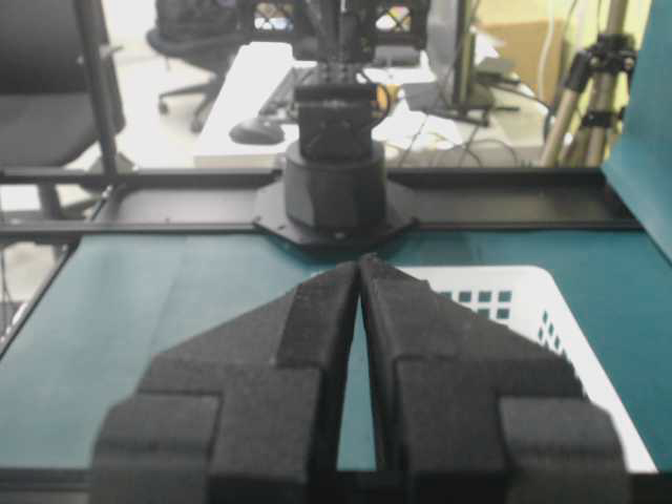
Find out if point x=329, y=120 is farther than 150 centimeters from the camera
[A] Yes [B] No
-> [B]
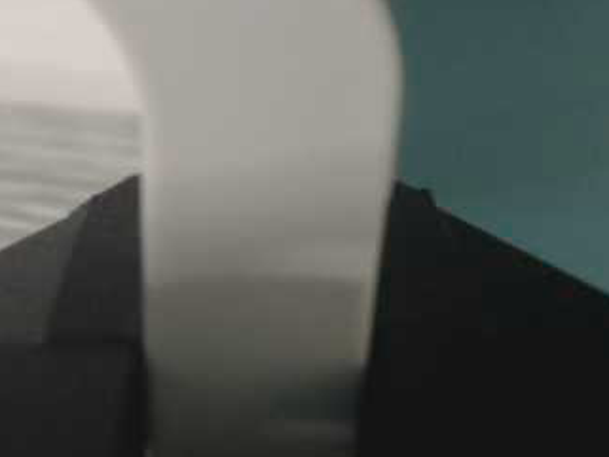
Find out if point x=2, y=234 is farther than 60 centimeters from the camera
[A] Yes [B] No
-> [B]
